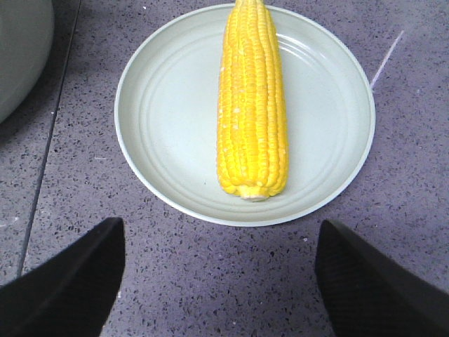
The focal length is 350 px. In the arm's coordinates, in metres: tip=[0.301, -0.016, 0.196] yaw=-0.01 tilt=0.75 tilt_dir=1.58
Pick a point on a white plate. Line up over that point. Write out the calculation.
White plate: at (165, 100)
Going straight down, the gripper lands at: (223, 269)
Gap right in the picture ≈ -0.049 m
Gap up in the picture ≈ 0.132 m
Picture right, in the arm's axes = (cos(yaw), sin(yaw)) = (cos(-0.01), sin(-0.01)) = (1.000, -0.010)
Picture up, in the arm's axes = (-sin(yaw), cos(yaw)) = (0.010, 1.000)
Move = gap right × picture right + gap up × picture up = -0.049 × (1.000, -0.010) + 0.132 × (0.010, 1.000) = (-0.048, 0.132) m
Goal = tip + move = (0.301, -0.016) + (-0.048, 0.132) = (0.253, 0.116) m
Length of the move = √((-0.048)² + 0.132²) = 0.140 m
Lined up before moving (within 0.02 m)? 0.140 ≥ 0.02, so no
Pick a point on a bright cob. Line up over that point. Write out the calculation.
Bright cob: at (251, 131)
Going straight down, the gripper lands at: (223, 269)
Gap right in the picture ≈ 0.017 m
Gap up in the picture ≈ 0.083 m
Picture right, in the arm's axes = (cos(yaw), sin(yaw)) = (cos(-0.01), sin(-0.01)) = (1.000, -0.010)
Picture up, in the arm's axes = (-sin(yaw), cos(yaw)) = (0.010, 1.000)
Move = gap right × picture right + gap up × picture up = 0.017 × (1.000, -0.010) + 0.083 × (0.010, 1.000) = (0.018, 0.083) m
Goal = tip + move = (0.301, -0.016) + (0.018, 0.083) = (0.319, 0.067) m
Length of the move = √(0.018² + 0.083²) = 0.085 m
Lined up before moving (within 0.02 m)? 0.085 ≥ 0.02, so no
